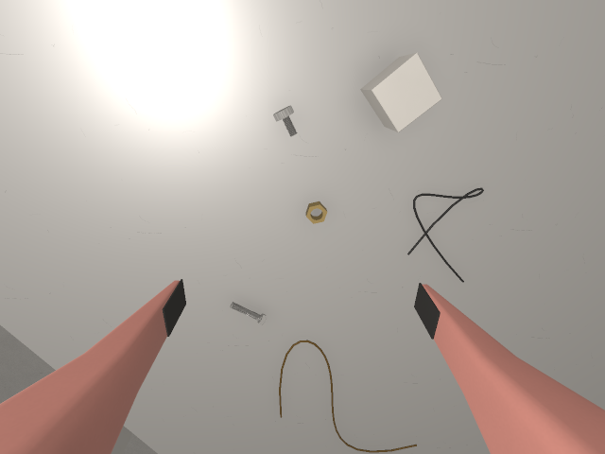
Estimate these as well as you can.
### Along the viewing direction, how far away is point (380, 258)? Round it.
About 46 centimetres

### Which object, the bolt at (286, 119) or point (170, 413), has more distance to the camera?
Point (170, 413)

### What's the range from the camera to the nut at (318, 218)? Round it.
About 42 centimetres

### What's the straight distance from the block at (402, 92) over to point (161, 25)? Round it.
About 27 centimetres

